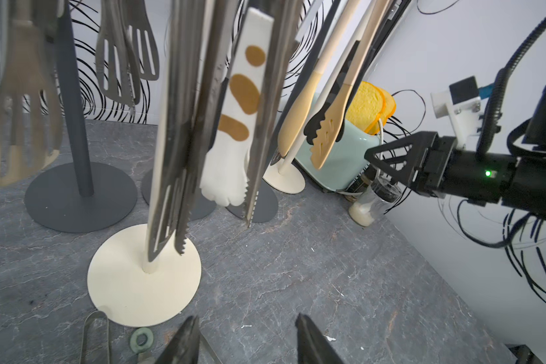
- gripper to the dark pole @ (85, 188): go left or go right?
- The dark pole @ (85, 188)? left.
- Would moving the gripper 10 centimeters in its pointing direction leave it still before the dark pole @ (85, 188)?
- yep
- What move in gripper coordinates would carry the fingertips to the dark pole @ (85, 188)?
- Go 23.8 centimeters to the left, 4.7 centimeters down and 23.5 centimeters forward.
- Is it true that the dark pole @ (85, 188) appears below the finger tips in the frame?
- Nope.
